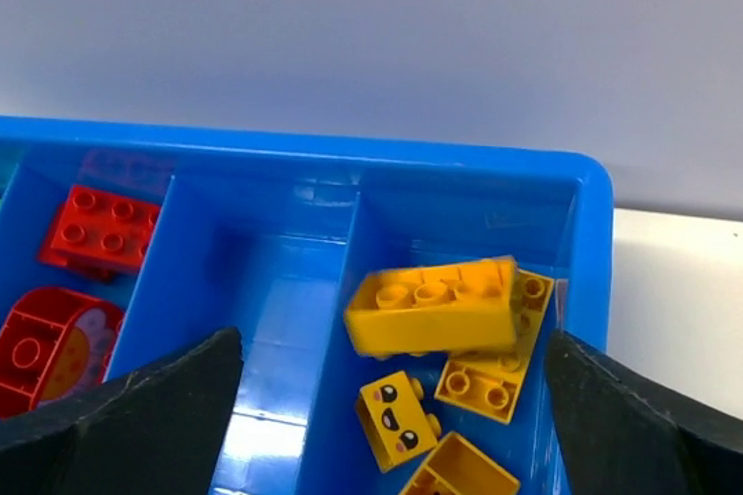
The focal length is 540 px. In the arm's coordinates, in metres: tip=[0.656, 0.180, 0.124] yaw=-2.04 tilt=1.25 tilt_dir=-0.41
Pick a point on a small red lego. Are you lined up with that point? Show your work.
Small red lego: at (102, 229)
Where the gripper would land, going straight down: (429, 391)
Error right in the picture: about -0.146 m
Error up in the picture: about 0.071 m
Picture right, in the arm's axes = (cos(yaw), sin(yaw)) = (cos(-2.04), sin(-2.04)) = (-0.452, -0.892)
Picture up, in the arm's axes = (-sin(yaw), cos(yaw)) = (0.892, -0.452)
Move = error right * picture right + error up * picture up = -0.146 * (-0.452, -0.892) + 0.071 * (0.892, -0.452) = (0.129, 0.098) m
Goal = tip + move = (0.656, 0.180) + (0.129, 0.098) = (0.785, 0.278) m
Distance to move = sqrt(0.129^2 + 0.098^2) = 0.162 m
Lined up (within 0.02 m)? 0.162 >= 0.02, so no
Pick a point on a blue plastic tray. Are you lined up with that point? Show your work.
Blue plastic tray: at (275, 224)
Where the gripper would land, going straight down: (429, 391)
Error right in the picture: about -0.075 m
Error up in the picture: about 0.082 m
Picture right, in the arm's axes = (cos(yaw), sin(yaw)) = (cos(-2.04), sin(-2.04)) = (-0.452, -0.892)
Picture up, in the arm's axes = (-sin(yaw), cos(yaw)) = (0.892, -0.452)
Move = error right * picture right + error up * picture up = -0.075 * (-0.452, -0.892) + 0.082 * (0.892, -0.452) = (0.107, 0.030) m
Goal = tip + move = (0.656, 0.180) + (0.107, 0.030) = (0.763, 0.210) m
Distance to move = sqrt(0.107^2 + 0.030^2) = 0.111 m
Lined up (within 0.02 m)? 0.111 >= 0.02, so no
